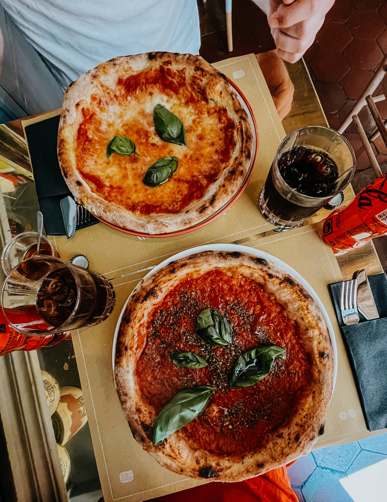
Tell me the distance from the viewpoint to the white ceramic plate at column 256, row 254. 0.443 meters
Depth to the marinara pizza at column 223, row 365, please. 0.451 meters
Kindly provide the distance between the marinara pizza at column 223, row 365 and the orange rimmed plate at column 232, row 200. 0.228 meters
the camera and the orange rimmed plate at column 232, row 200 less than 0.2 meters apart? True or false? false
